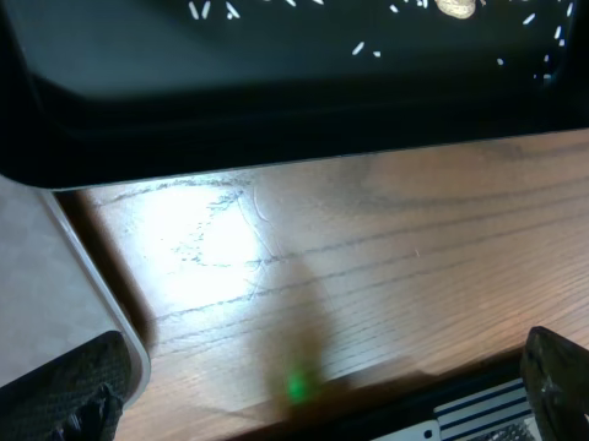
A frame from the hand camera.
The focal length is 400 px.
Wrist camera up/down from the gripper's centerline toward the black tray at pixel 102,91: up
remaining end effector advance to the black tray at pixel 102,91 (cm): 10.4
the black tray at pixel 102,91 lateral displacement from the gripper axis (cm): left by 9.3
